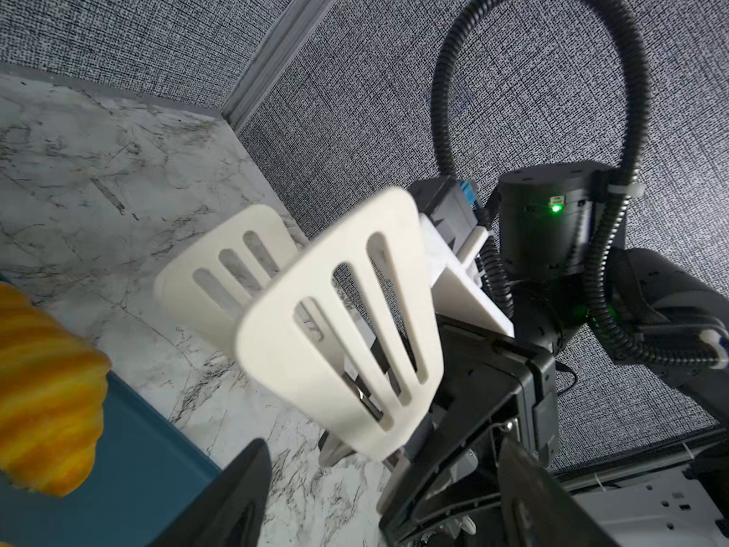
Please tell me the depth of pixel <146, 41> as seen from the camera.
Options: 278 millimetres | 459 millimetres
459 millimetres
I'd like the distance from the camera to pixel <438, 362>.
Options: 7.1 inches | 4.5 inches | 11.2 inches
4.5 inches
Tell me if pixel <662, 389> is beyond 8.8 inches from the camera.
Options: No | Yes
Yes
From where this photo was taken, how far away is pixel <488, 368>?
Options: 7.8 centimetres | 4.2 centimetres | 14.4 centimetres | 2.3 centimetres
14.4 centimetres
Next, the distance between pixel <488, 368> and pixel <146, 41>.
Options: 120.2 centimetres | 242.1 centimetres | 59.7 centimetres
59.7 centimetres
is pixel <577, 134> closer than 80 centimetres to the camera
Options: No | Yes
Yes
